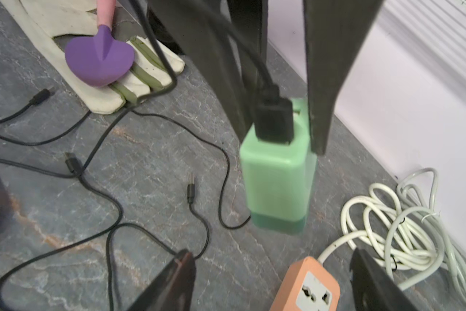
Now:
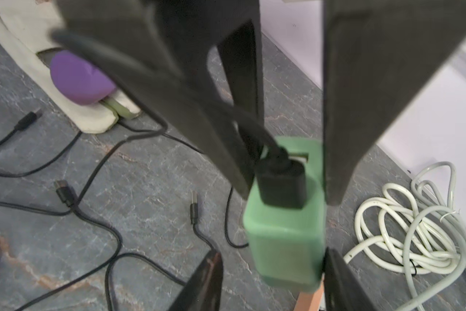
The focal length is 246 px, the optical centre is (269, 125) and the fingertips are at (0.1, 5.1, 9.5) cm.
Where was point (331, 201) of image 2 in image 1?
[316, 147]
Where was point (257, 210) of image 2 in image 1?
[252, 144]
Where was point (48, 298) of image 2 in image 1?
[53, 255]
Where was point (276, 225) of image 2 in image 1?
[267, 155]
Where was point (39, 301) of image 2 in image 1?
[45, 257]
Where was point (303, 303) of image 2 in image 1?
[288, 282]
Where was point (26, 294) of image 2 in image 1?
[34, 249]
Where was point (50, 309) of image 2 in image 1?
[55, 265]
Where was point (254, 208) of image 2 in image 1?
[249, 143]
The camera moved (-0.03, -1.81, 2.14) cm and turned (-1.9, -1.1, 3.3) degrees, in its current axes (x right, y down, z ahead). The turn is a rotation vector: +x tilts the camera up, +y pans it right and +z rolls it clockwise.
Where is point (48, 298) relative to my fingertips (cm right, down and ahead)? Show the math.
Same point in image 1: (53, 255)
Lens distortion: small, but non-square pixels can throw off triangulation
Depth by eye ≈ 17.9 cm
Right of the camera ≈ -16.2 cm
Down from the camera ≈ 11.7 cm
From the fingertips = (right, down, depth) - fingertips = (-16.2, 11.7, 17.9) - (0.1, 5.1, 9.5) = (-16.3, 6.6, 8.4) cm
Between the fingers? no
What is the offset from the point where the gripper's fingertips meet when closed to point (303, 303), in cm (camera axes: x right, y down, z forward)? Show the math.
Same point in image 1: (288, 282)
Lens distortion: small
Without the rotation = (288, 282) rotated by (1.9, 1.1, -3.3) degrees = (301, 270)
Parallax in y = 270 - 303 = -33 px
Pixels from centre = 270 - 125 = 145 px
Depth = (focal length · move down - pixels from centre · move ahead) / parallax = (246 · (-1.81) - 145 · 2.14) / (-33) = (-445.26 - 310.3) / (-33) = -755.56 / (-33) = 22.9 cm
Right of the camera ≈ 3.2 cm
Down from the camera ≈ 15.5 cm
From the fingertips = (right, down, depth) - fingertips = (3.2, 15.5, 22.9) - (0.1, 5.1, 9.5) = (3.1, 10.4, 13.4) cm
Between the fingers? no
